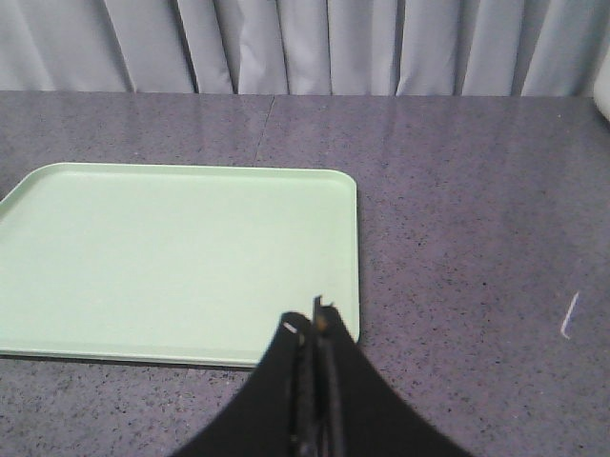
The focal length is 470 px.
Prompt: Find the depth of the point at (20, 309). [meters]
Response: The point at (20, 309) has a depth from the camera of 0.391 meters.

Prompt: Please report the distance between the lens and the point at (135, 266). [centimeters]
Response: The distance between the lens and the point at (135, 266) is 42.8 centimeters.

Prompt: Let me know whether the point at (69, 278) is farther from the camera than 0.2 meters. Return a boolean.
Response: True

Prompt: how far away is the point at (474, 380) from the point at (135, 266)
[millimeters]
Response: Going straight from the point at (135, 266) to the point at (474, 380) covers 297 millimeters.

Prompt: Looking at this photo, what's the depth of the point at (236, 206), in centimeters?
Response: The camera sees the point at (236, 206) at a depth of 49.9 centimeters.

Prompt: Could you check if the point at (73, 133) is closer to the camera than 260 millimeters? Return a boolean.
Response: False

